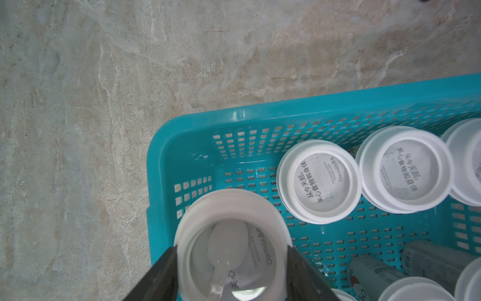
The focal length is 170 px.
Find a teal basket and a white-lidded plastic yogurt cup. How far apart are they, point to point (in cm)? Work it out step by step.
Teal basket: pixel (223, 148), depth ~ 17.5 cm
White-lidded plastic yogurt cup: pixel (319, 182), depth ~ 15.5 cm
Difference in the image plane ~ 9.5 cm
Depth difference = 17.5 - 15.5 = 2.0 cm
Total distance = sqrt(difference in the image plane**2 + depth difference**2) = sqrt(9.5**2 + 2.0**2) = 9.7 cm
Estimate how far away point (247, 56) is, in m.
0.23
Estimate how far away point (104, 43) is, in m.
0.24
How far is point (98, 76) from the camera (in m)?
0.24
